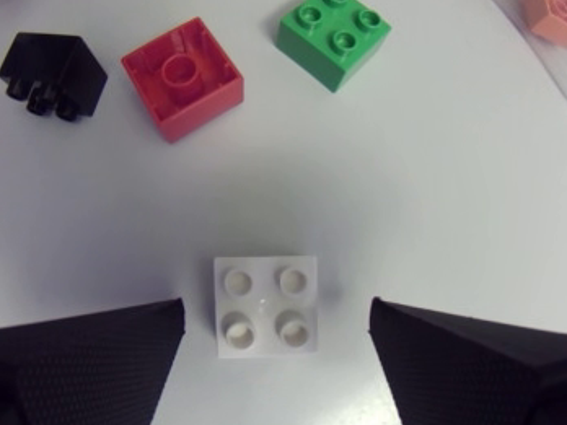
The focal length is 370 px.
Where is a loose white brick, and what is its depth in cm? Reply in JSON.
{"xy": [266, 305], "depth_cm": 10.9}
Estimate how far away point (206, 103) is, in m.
0.115
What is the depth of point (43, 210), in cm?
12.4
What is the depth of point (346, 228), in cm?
13.5
